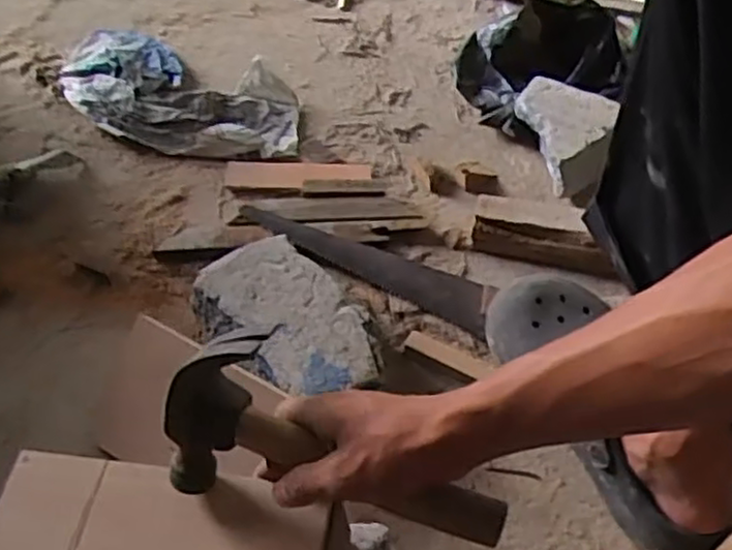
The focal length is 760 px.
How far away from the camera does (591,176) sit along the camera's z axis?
2.823 ft

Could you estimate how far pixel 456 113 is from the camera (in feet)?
3.239

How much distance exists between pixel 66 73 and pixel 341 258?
0.499 m

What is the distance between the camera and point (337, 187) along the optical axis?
87.2cm

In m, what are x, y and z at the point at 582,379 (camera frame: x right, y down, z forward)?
(0.106, 0.051, 0.369)

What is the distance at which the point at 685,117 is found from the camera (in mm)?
410

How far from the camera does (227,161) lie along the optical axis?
931 mm

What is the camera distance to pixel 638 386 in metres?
0.355

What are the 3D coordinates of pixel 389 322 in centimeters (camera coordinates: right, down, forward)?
(2.4, 4.9, 78.2)

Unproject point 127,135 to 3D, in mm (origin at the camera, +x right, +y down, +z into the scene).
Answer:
(-299, -175, 952)

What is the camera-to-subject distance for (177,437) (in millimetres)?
471

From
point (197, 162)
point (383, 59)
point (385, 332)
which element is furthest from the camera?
point (383, 59)

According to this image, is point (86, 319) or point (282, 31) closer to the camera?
point (86, 319)

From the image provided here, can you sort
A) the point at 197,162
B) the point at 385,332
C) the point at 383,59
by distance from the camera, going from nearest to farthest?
the point at 385,332 → the point at 197,162 → the point at 383,59

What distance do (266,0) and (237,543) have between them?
0.858m

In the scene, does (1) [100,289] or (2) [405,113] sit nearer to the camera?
(1) [100,289]

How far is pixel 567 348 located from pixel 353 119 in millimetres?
654

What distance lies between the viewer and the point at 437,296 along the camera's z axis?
0.790 m

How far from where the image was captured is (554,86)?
0.892 m

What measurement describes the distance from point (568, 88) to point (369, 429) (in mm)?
609

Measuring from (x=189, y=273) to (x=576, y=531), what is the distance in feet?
1.551

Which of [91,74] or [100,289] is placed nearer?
[100,289]

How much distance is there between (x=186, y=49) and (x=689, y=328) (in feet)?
2.974
